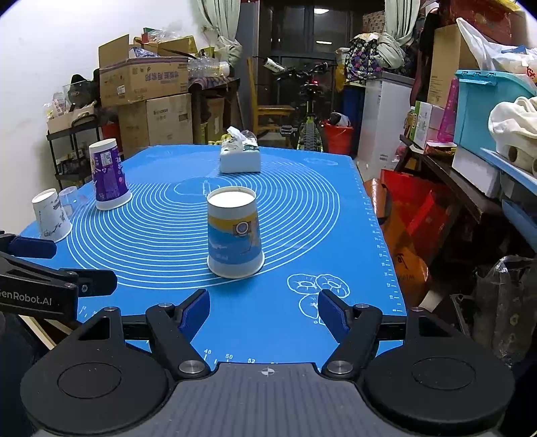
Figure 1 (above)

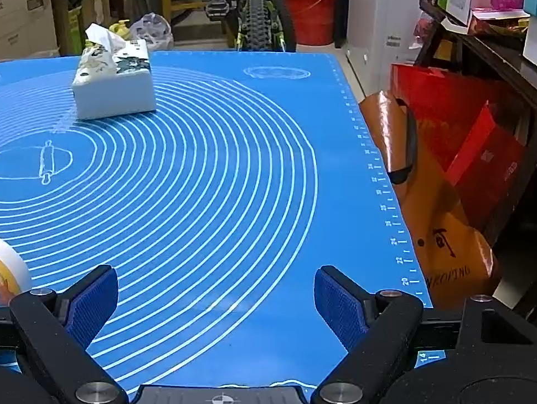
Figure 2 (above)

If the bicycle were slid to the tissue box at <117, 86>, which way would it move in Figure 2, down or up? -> down
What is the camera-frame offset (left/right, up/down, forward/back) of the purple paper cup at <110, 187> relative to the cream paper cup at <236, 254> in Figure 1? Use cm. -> 25cm to the left / 11cm up / 13cm forward
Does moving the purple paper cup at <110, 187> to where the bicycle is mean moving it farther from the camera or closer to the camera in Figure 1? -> farther
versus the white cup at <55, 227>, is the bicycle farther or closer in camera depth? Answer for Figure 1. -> farther
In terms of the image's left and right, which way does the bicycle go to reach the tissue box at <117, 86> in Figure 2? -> left
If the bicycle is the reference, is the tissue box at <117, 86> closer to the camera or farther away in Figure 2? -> closer
